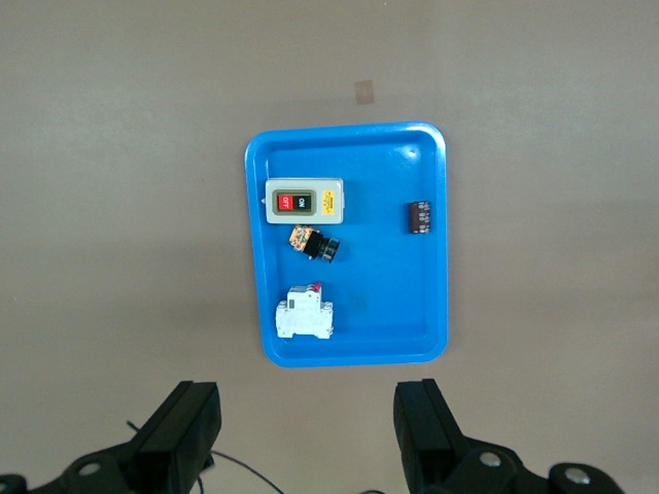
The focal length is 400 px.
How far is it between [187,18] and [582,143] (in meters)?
0.55

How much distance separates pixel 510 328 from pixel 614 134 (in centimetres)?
30.1

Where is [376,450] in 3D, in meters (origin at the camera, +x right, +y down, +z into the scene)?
(0.070, 0.317, 0.634)

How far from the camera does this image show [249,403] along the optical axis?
626 mm

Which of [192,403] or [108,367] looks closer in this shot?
[192,403]

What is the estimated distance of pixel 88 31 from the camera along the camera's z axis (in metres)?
0.53

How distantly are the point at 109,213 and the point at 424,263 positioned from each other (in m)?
0.46

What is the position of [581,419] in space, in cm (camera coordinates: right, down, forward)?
(38.4, 25.9, 61.0)

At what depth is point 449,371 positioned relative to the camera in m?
0.60

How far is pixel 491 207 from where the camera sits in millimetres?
555

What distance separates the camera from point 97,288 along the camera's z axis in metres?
0.60

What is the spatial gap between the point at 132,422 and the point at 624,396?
77.2 centimetres

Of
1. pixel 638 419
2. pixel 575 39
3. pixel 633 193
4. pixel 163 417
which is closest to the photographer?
pixel 163 417

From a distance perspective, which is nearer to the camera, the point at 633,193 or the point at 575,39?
the point at 575,39

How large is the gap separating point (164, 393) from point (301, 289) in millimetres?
287

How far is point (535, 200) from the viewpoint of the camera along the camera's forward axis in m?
0.55

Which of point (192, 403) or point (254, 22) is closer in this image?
point (192, 403)

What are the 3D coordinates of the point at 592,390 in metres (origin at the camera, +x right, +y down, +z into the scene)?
(0.395, 0.212, 0.601)

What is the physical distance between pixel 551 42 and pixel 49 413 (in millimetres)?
924

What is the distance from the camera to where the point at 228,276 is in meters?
0.59

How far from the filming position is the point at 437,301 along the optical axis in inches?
22.11

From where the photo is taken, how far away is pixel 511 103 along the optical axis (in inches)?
20.81

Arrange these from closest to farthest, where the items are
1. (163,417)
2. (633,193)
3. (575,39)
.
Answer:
(163,417) < (575,39) < (633,193)
